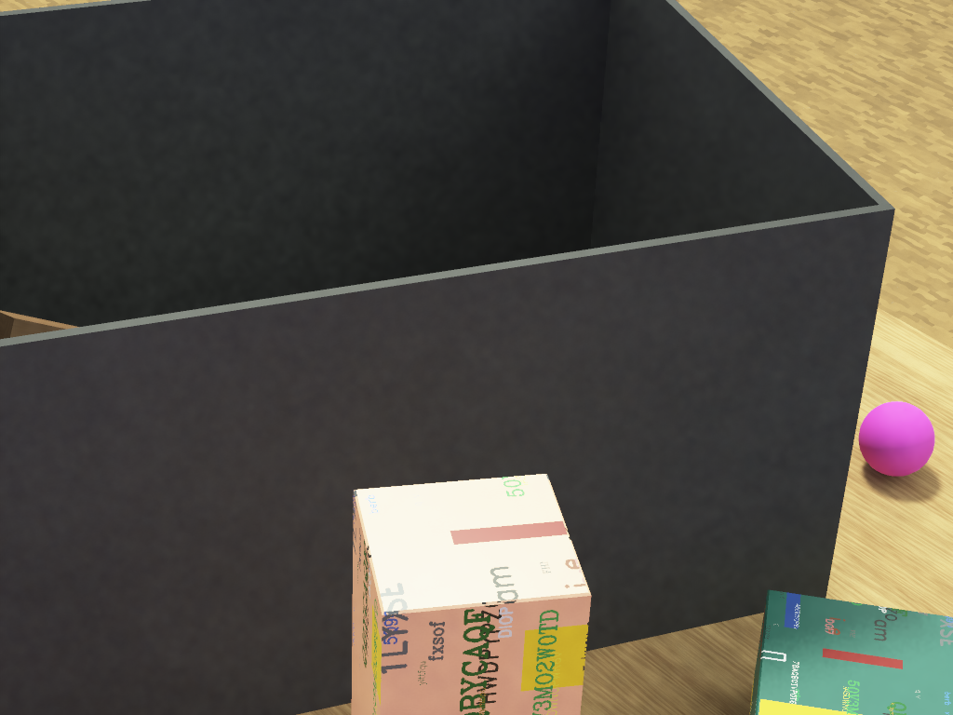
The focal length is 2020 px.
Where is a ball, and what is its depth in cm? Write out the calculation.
Position in the image: (896, 438)
Endpoints: (880, 471), (913, 406)
Span in the image = √((913 − 880)² + (471 − 406)²) = 73 px
Physical span ≈ 3.8 cm
Distance = focal length × physical span ÷ span in the image = 2020 × 3.8 ÷ 73 = 105.2 cm
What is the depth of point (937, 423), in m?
1.124
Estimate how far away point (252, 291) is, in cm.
113.7
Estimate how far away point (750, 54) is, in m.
3.592
